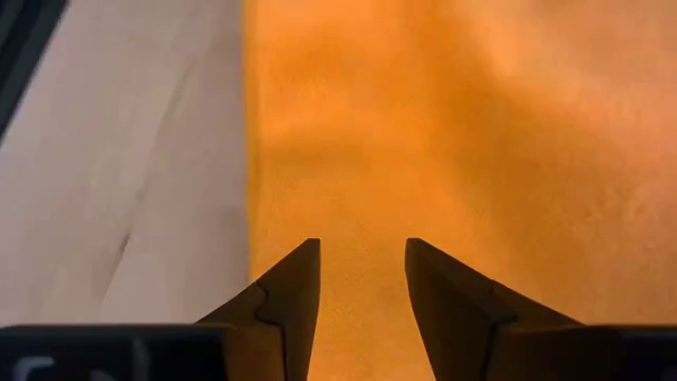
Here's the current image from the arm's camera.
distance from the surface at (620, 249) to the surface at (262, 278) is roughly 156 mm
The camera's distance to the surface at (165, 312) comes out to 128 mm.
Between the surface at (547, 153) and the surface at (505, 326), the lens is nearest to the surface at (505, 326).
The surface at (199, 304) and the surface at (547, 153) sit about 156 mm from each other.
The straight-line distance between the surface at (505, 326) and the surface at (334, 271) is 81 mm.
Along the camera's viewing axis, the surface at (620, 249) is 147 mm out.
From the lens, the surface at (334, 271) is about 133 mm away.
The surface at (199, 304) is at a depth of 129 mm.
